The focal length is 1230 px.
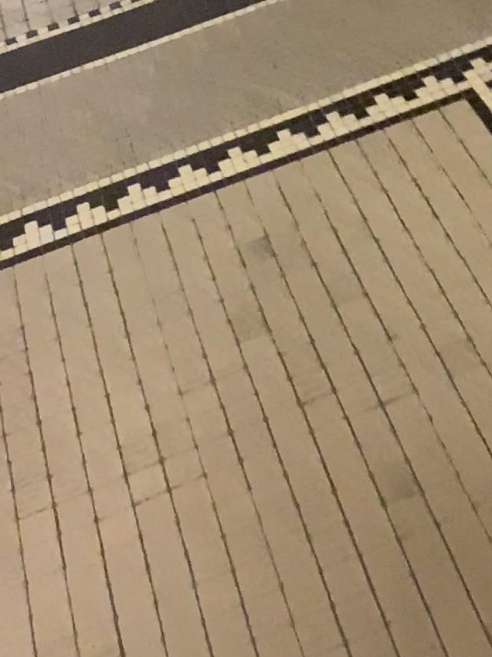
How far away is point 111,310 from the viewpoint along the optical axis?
1678 millimetres

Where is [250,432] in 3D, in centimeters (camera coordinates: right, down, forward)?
(1, 12, 149)

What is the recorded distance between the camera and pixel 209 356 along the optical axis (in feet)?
5.19

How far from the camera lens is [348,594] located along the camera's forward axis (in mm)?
1318

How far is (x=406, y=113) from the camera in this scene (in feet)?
5.90

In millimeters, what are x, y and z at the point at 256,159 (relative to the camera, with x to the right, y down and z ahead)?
(14, -249, 1810)

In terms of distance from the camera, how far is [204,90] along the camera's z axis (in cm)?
196

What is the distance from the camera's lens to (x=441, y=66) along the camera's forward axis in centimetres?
185

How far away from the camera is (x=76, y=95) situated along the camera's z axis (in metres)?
2.04

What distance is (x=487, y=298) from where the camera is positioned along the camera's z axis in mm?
1531

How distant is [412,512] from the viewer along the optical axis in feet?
4.47
